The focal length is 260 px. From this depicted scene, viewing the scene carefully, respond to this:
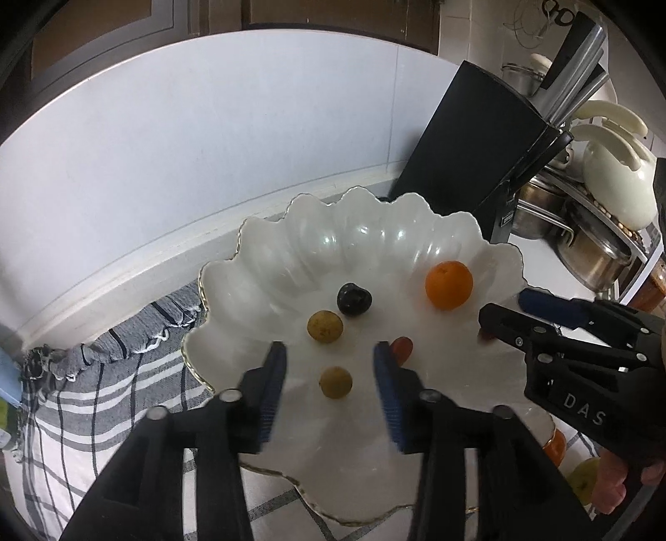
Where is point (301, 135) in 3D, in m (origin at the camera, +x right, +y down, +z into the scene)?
(-0.031, -0.161, 0.246)

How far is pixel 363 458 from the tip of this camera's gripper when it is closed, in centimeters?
7.8

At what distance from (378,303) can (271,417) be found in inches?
6.65

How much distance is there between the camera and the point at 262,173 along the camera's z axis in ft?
0.83

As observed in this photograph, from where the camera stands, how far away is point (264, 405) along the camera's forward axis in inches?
3.13

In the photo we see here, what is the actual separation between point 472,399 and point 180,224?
0.32m

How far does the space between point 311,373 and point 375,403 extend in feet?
0.18

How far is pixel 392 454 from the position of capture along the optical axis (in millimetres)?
135

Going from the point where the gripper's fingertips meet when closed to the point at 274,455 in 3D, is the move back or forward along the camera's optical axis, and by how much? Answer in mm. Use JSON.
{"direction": "back", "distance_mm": 23}

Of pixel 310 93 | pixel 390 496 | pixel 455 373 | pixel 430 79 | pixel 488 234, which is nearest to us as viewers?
pixel 390 496

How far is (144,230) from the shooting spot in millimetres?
206

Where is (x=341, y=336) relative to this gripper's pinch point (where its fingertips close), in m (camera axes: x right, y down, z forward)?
(0.009, 0.009, 0.080)

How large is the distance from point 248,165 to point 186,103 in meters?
0.10

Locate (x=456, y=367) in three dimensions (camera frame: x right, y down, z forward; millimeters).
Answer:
(106, 71, 189)

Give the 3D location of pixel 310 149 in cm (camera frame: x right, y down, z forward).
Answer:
(-2.3, -15.3, 26.5)

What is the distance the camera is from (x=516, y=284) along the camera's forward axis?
19.3 cm

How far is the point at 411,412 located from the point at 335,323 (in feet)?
0.42

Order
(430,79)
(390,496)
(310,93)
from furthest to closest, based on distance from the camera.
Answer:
(430,79)
(310,93)
(390,496)

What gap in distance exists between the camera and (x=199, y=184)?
0.710 ft

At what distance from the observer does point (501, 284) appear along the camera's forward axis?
0.21m

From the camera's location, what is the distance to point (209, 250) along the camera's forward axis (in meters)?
0.25

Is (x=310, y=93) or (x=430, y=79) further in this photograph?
(x=430, y=79)

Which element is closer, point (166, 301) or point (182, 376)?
point (182, 376)

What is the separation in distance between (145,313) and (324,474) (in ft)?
0.77

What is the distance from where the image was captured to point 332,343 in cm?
20.5

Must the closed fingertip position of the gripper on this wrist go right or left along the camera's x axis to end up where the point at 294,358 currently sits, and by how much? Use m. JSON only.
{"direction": "left", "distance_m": 0.027}

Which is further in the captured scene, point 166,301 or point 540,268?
point 540,268
